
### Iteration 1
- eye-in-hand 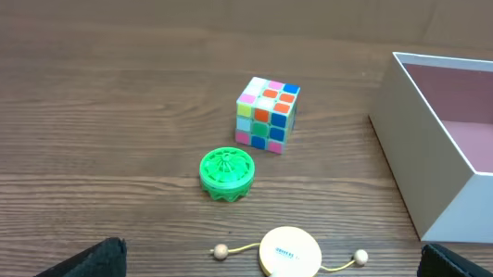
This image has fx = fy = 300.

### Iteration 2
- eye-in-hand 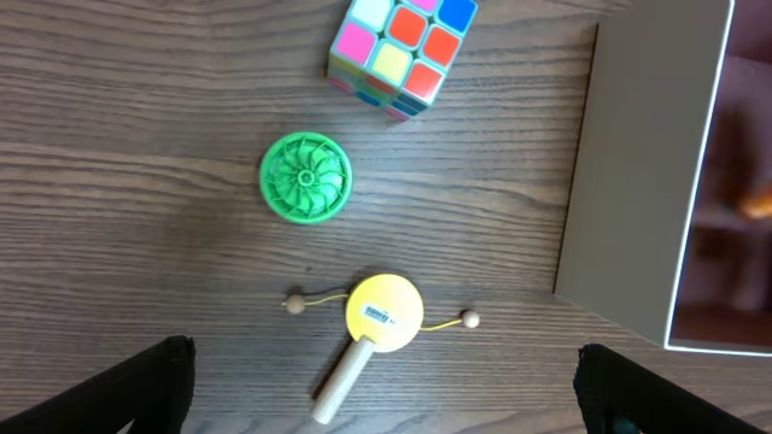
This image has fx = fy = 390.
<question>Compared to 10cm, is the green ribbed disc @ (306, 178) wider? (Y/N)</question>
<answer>N.</answer>
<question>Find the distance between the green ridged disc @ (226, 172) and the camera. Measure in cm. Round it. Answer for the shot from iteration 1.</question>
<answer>I'd estimate 28cm.</answer>
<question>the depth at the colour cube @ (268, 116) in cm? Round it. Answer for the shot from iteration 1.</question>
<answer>31cm.</answer>
